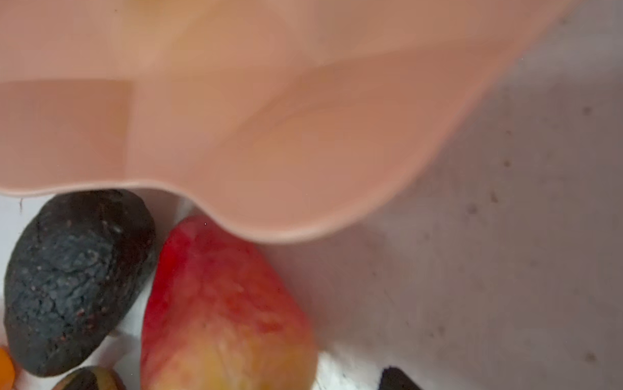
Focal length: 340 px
Measured from the camera, the surface at [572, 155] is 10.9 centimeters away.
In camera coordinates, the surface at [274, 362] has a depth of 9.6 centimeters.
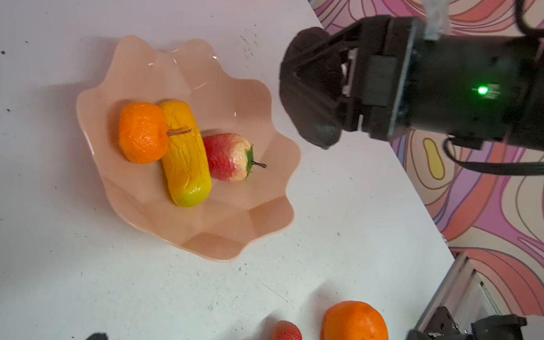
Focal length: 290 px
Measured from the camera, the surface at [455, 62] is 18.9 centimeters away.
In camera coordinates, the surface at [522, 230] has a depth of 62.2 centimeters.
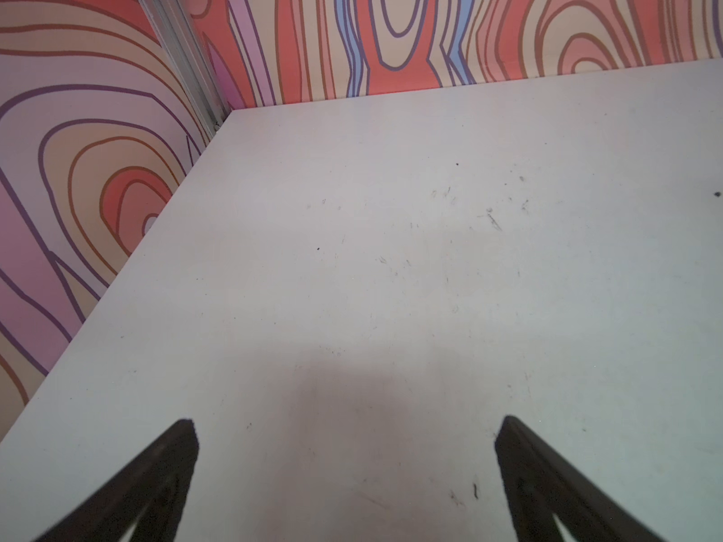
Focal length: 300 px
Measured from the camera, the surface at [357, 321] is 19.9 centimeters away.
In camera coordinates, the surface at [352, 248] has a depth of 23.8 centimeters.
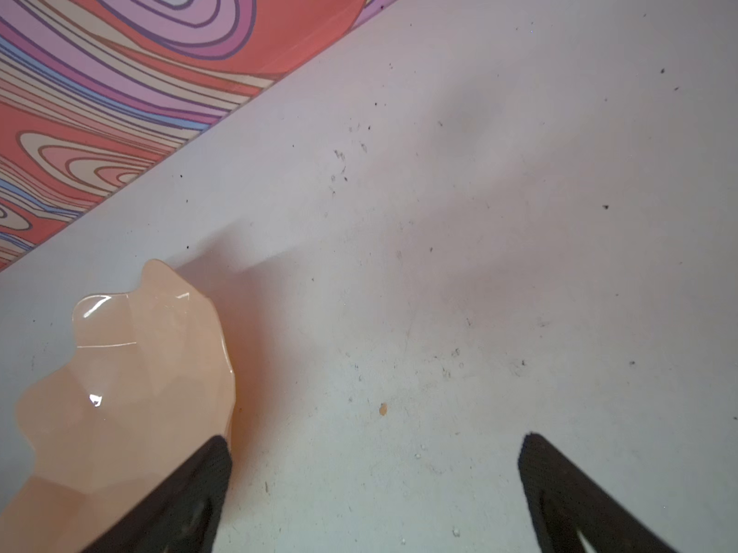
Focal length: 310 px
Measured from the camera, the surface at [587, 267] is 19.5 centimeters away.
In camera coordinates, the surface at [430, 388] has a depth of 21.2 centimeters.
